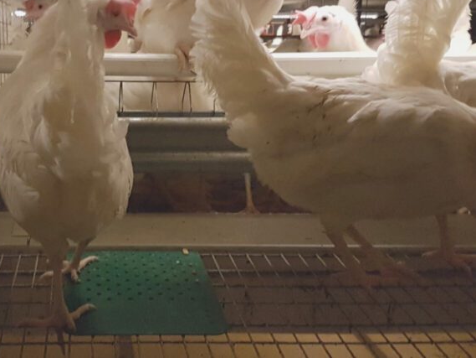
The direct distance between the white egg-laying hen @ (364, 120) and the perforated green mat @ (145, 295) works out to 31.1 cm.
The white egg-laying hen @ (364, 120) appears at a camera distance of 90.5 cm.
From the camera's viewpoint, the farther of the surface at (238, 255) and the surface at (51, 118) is the surface at (238, 255).
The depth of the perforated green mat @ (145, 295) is 92.8 cm.
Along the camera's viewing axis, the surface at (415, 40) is 103.8 cm out.
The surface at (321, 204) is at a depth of 93.5 cm.
